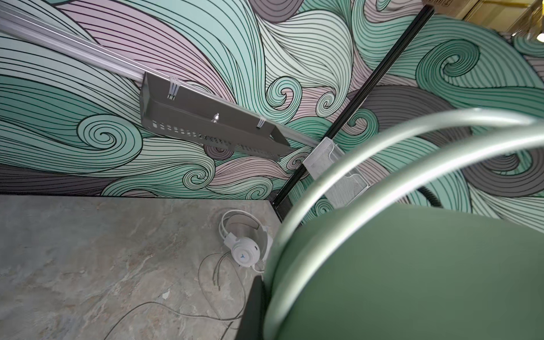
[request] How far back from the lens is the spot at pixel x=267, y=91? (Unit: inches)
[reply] about 24.9 in
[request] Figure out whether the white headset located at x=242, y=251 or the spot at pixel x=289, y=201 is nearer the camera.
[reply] the white headset located at x=242, y=251
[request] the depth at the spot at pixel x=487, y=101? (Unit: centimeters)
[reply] about 57.5 cm
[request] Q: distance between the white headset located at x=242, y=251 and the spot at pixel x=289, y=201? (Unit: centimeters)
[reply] about 46.4 cm
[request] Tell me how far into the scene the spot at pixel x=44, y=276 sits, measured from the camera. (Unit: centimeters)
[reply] about 38.6 cm
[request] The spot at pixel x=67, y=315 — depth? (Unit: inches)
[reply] about 14.5 in
